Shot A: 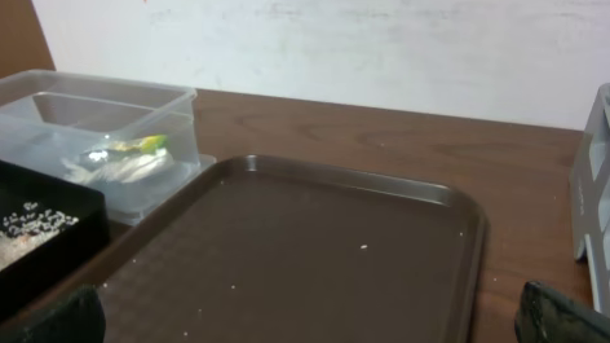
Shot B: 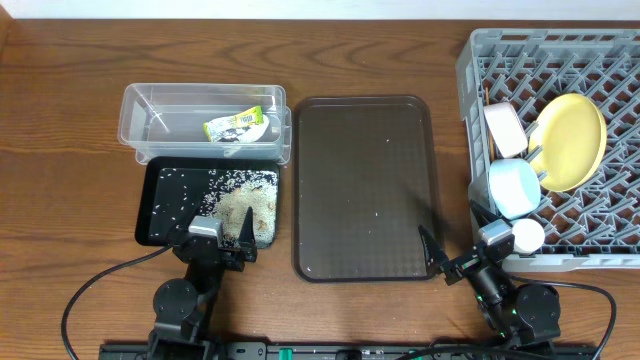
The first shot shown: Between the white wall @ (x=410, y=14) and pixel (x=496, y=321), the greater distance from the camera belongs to the white wall @ (x=410, y=14).
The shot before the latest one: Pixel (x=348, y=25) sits 60.2 cm from the camera.
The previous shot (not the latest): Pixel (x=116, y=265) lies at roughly 36.7 cm from the camera.
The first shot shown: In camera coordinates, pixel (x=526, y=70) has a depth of 52.7 cm.
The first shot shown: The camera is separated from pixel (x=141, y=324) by 31.3 cm.
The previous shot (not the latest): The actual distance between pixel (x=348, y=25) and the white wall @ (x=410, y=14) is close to 9.0 cm.
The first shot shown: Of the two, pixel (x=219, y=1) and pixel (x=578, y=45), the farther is pixel (x=219, y=1).
